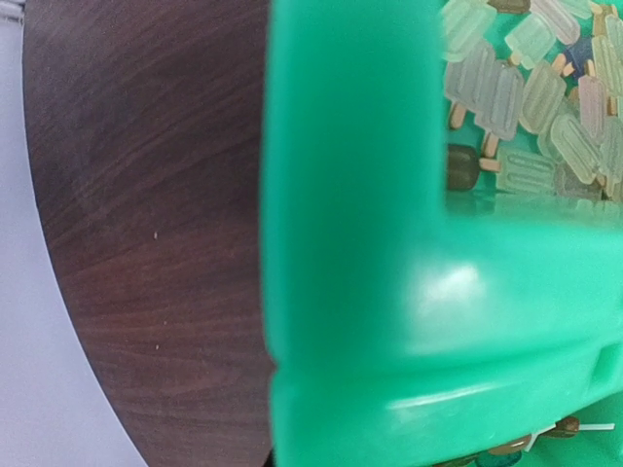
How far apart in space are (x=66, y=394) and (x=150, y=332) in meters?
0.153

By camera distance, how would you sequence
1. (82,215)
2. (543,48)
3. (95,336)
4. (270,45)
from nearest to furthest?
(543,48), (270,45), (82,215), (95,336)

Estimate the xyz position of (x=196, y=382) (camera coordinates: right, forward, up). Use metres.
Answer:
(-0.091, 0.215, -0.102)

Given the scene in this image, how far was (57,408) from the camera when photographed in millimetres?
221

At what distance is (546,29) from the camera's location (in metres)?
0.087

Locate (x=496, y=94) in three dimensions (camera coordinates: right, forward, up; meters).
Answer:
(0.061, 0.093, 0.051)

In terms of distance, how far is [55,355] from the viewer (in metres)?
0.238

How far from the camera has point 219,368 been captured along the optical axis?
0.205 m

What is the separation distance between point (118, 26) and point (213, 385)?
27.6 centimetres

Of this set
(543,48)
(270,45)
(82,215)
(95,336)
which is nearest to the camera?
(543,48)

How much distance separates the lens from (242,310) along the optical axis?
191 millimetres

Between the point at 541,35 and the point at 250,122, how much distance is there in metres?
0.147

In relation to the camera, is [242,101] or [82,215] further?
[82,215]

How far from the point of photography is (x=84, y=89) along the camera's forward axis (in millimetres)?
192

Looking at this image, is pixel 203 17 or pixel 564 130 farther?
pixel 203 17

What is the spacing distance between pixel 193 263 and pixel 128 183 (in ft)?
0.242

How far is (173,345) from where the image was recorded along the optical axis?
0.212 meters

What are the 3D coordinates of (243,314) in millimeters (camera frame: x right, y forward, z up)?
(-46, 192, -43)

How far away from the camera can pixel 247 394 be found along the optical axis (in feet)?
0.671

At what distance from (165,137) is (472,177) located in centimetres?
17.3

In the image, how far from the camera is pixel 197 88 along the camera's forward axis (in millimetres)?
171

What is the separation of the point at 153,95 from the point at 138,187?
6.1 cm

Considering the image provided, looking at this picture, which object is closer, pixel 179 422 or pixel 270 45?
pixel 270 45
